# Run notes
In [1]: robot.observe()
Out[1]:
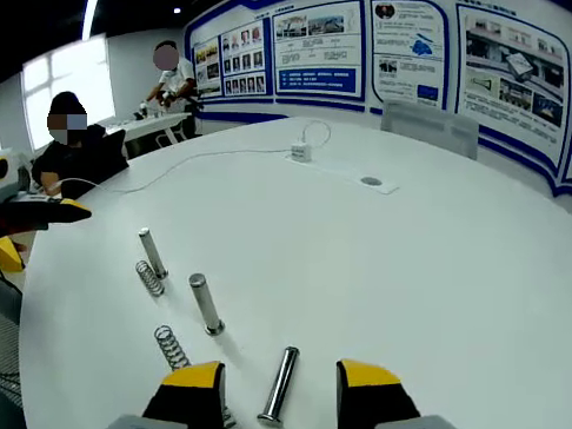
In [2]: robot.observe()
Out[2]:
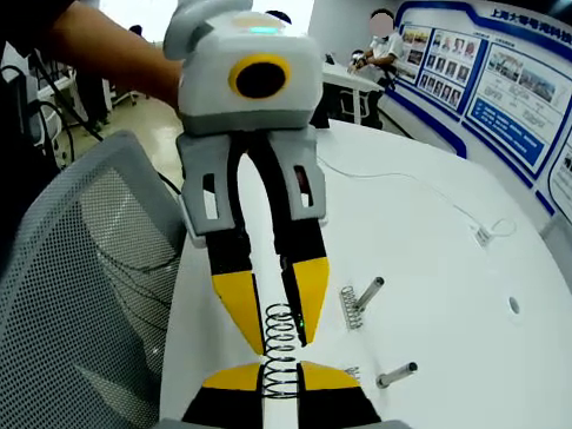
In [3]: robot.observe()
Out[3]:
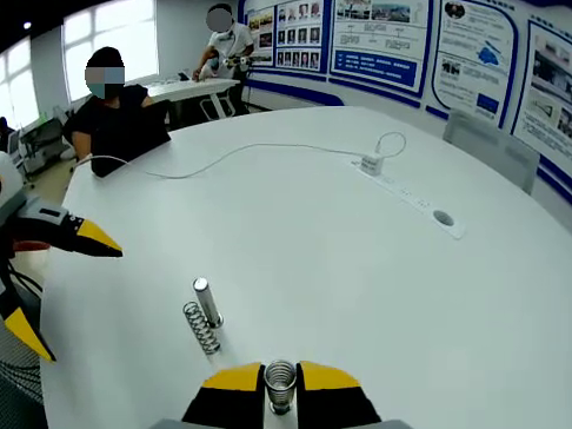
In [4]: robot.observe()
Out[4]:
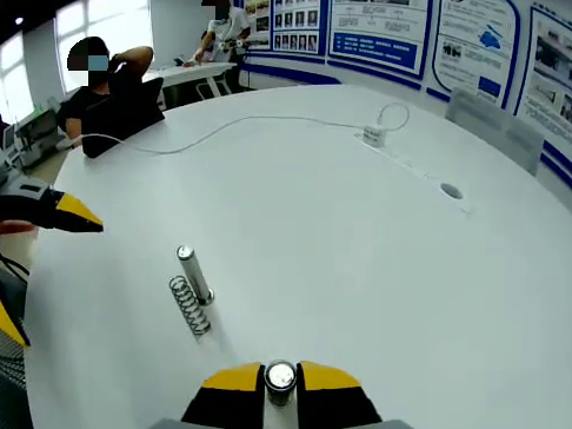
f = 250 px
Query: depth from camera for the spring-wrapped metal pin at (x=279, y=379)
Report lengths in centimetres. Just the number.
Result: 9.6
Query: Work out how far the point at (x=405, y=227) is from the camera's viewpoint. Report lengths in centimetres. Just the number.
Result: 25.9
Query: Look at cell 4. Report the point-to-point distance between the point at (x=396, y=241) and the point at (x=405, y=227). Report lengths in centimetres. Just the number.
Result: 2.8
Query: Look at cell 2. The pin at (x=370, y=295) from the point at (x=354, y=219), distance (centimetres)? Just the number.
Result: 17.1
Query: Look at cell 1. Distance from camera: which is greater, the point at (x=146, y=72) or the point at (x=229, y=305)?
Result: point at (x=146, y=72)
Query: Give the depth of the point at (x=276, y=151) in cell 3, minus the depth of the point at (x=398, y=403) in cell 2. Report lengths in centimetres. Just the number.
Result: 33.9
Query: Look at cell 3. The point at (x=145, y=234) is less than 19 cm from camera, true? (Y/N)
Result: N.
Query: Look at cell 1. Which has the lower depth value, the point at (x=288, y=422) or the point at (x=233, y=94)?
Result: point at (x=288, y=422)
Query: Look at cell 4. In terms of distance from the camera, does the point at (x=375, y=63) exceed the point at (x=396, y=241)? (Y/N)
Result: Y.
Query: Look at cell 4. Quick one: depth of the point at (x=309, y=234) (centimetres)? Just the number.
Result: 24.6
